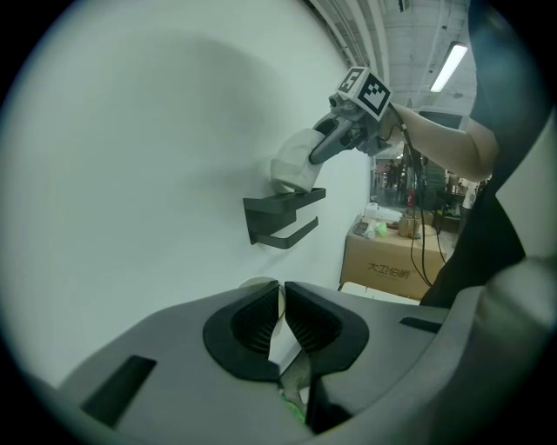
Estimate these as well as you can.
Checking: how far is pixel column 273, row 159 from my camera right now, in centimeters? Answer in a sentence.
Seen from the camera, pixel column 273, row 159 lies at a depth of 25 cm.
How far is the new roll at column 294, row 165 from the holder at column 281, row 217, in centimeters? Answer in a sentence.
Measured in 3D, the distance from the new roll at column 294, row 165 to the holder at column 281, row 217 is 14 cm.
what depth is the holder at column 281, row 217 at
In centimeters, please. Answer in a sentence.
The holder at column 281, row 217 is at a depth of 34 cm.
